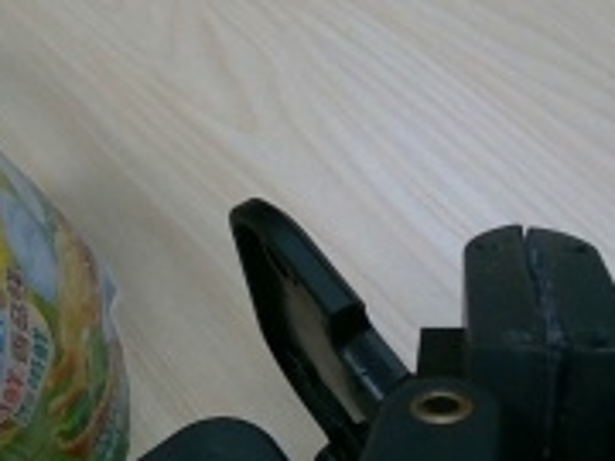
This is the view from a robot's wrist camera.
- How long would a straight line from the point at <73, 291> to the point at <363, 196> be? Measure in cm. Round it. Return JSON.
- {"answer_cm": 11}
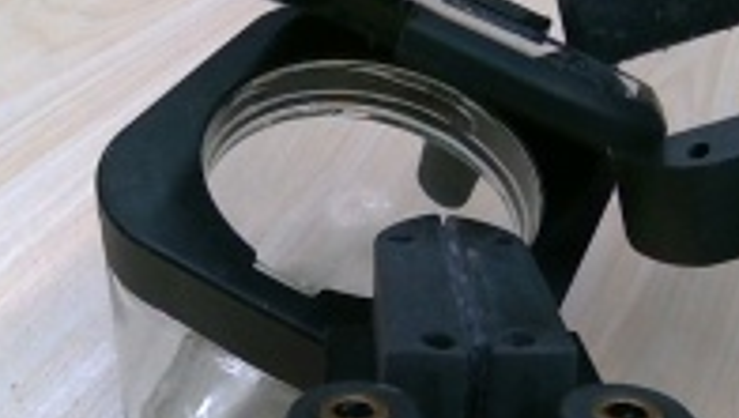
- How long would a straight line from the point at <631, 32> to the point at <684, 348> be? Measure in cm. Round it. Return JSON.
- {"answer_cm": 11}
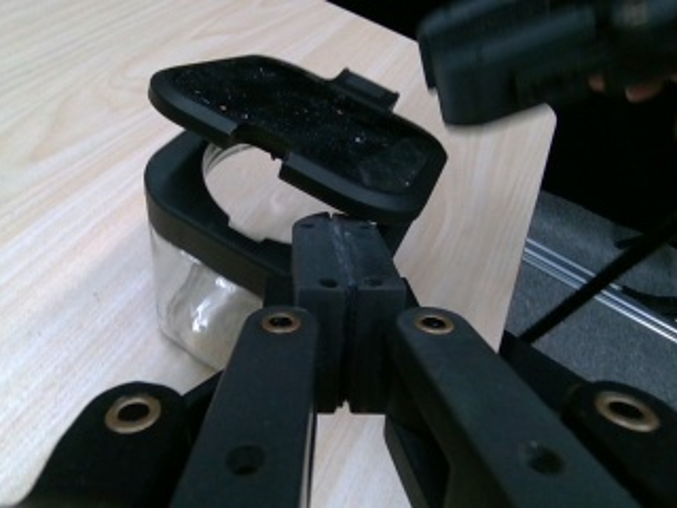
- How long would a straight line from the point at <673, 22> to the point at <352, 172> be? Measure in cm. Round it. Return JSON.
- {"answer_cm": 9}
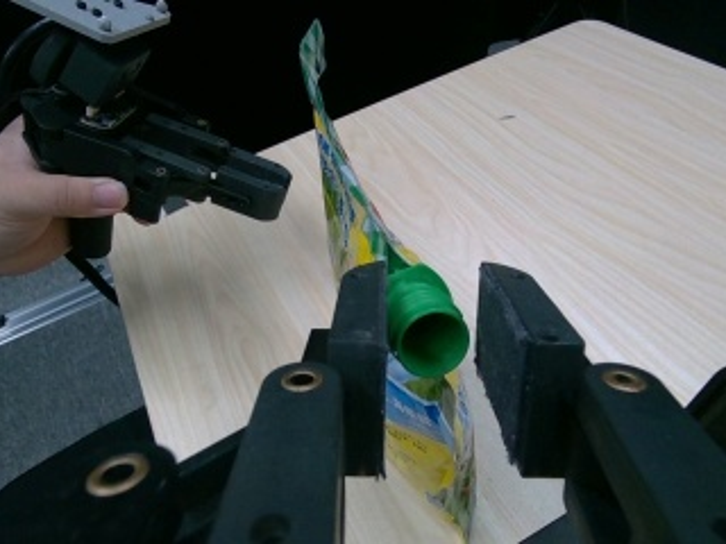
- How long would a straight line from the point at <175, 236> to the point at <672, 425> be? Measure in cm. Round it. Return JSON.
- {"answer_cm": 42}
